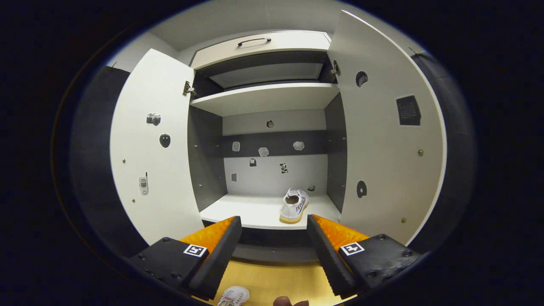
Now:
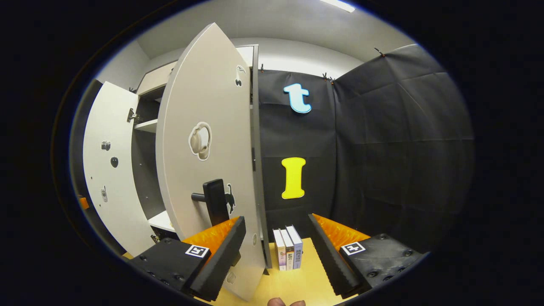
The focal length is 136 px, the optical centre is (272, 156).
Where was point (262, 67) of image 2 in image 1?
hidden
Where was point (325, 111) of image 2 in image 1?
hidden
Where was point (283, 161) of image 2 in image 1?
hidden
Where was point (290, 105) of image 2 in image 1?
hidden
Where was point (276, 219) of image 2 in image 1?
hidden
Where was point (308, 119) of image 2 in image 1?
hidden
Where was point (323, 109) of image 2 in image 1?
hidden
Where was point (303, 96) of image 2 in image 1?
hidden
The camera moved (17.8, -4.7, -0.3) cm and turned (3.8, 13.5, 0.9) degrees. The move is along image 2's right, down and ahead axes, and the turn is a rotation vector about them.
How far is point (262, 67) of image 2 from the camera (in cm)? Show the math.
In image 1: hidden, so can't triangulate
Depth ~ 91.3 cm
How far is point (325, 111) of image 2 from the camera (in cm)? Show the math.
In image 1: hidden, so can't triangulate
Depth ~ 99.9 cm
